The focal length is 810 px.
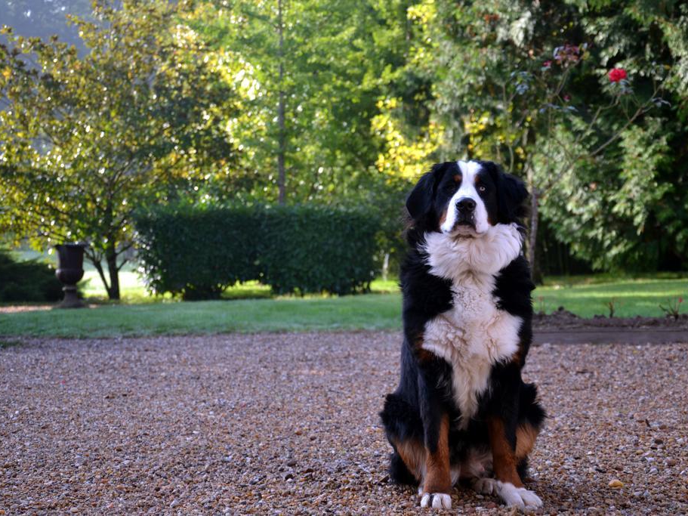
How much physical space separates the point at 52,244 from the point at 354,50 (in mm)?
9928

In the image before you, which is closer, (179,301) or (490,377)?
(490,377)

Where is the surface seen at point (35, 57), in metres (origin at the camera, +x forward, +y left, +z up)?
(29.00, 11.07, 7.20)

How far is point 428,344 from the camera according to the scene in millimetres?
3506

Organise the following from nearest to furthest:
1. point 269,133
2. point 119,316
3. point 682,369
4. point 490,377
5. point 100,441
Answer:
point 490,377, point 100,441, point 682,369, point 119,316, point 269,133

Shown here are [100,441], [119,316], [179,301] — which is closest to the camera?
[100,441]

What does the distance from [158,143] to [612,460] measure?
14.7 m

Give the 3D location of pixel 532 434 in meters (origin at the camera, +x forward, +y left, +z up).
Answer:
(3.80, -0.87, -0.82)

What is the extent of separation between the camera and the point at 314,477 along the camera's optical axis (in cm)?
413

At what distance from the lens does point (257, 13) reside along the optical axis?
757 inches

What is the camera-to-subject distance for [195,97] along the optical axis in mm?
18214

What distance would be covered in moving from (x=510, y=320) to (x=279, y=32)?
1697 cm

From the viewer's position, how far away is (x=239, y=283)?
1637 centimetres

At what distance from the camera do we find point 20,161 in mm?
16504

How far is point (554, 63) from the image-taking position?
56.3ft

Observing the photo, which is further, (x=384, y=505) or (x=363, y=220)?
(x=363, y=220)

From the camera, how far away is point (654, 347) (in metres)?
7.67

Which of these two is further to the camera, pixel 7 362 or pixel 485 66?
pixel 485 66

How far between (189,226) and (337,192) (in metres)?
7.00

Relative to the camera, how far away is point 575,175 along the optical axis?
56.2ft

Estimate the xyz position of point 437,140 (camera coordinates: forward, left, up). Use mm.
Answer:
(20275, -2326, 2909)

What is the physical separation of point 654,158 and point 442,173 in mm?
13559

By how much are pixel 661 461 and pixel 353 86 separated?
59.8ft
